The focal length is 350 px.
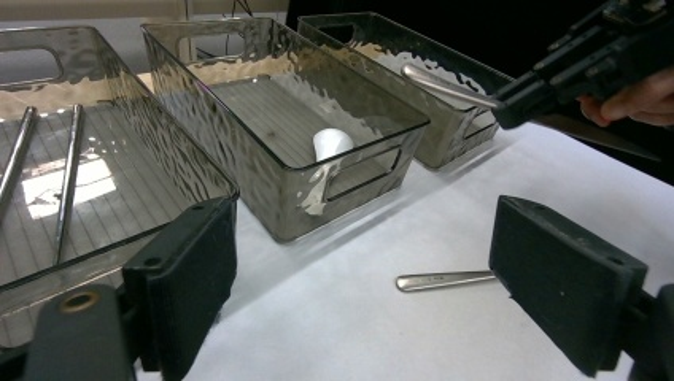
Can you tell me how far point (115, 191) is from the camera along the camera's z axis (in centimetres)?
27.0

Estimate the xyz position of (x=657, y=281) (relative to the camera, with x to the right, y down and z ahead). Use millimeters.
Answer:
(295, 84, 316)

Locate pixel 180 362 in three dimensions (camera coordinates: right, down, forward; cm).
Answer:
(-3.0, 3.3, 6.7)

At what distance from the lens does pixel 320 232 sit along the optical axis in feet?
0.93

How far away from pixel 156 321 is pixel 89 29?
1.151 feet

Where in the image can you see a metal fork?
(445, 281)

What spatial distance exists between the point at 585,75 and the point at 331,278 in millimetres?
226

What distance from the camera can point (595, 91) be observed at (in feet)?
0.76

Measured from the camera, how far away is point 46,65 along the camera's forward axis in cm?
30.7

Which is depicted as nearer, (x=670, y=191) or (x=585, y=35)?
(x=585, y=35)

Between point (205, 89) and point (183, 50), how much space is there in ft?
0.49

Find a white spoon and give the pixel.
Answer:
[329,151]

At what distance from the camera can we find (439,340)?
0.765 ft

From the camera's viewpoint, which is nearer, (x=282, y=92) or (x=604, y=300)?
(x=604, y=300)

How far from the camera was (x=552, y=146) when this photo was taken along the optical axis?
0.48 m

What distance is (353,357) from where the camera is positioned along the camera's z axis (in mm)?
214

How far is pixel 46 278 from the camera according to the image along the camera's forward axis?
14.0cm

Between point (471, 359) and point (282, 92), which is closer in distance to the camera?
point (471, 359)

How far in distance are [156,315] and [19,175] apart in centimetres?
29.5
